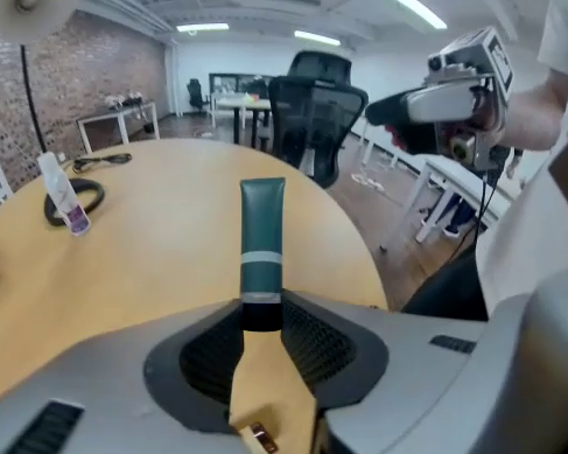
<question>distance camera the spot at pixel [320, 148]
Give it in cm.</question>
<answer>Approximately 101.4 cm.</answer>
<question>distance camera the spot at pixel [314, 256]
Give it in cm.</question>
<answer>Approximately 26.4 cm.</answer>
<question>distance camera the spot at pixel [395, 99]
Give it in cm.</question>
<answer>Approximately 15.7 cm.</answer>
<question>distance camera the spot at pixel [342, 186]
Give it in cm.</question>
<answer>Approximately 217.5 cm.</answer>
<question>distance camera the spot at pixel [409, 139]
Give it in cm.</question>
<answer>Approximately 17.3 cm.</answer>
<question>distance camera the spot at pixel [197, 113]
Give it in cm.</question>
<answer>Approximately 444.8 cm.</answer>
